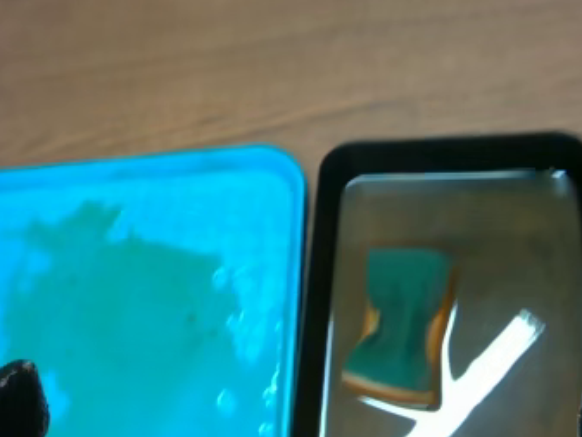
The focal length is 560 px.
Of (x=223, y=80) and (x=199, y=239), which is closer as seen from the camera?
(x=199, y=239)

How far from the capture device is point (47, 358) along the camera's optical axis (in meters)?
0.439

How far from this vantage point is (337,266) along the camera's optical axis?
40.5 centimetres

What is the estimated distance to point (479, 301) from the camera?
0.368 m

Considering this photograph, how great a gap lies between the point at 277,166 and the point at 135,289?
148mm

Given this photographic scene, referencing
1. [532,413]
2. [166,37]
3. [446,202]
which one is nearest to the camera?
[532,413]

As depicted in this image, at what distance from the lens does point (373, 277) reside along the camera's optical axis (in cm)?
37.0

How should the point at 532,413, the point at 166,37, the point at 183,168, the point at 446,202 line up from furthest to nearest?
the point at 166,37, the point at 183,168, the point at 446,202, the point at 532,413

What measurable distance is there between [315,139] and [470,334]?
20.6 cm

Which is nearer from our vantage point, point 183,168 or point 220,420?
point 220,420

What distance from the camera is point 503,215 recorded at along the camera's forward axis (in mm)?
391

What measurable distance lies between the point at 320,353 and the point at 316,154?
0.555ft

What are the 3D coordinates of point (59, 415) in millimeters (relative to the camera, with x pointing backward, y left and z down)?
(-413, 165, 140)

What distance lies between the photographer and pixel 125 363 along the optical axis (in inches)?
16.46

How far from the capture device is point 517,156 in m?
0.391

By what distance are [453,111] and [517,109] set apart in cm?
5.0

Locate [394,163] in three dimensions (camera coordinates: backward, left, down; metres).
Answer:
(-0.418, -0.078, -0.042)

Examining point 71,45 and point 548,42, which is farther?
point 71,45

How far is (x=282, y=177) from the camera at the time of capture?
45.9 cm

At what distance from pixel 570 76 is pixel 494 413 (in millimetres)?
271

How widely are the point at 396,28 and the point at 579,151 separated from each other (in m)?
0.222

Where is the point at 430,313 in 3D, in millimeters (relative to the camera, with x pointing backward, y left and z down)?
(-352, -88, 59)

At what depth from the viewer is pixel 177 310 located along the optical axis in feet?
1.402
